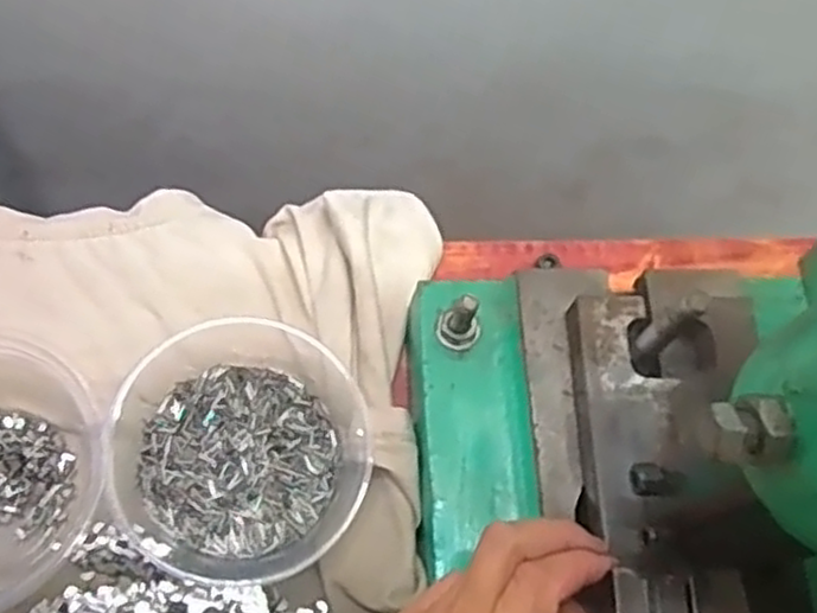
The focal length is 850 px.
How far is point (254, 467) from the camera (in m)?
0.395
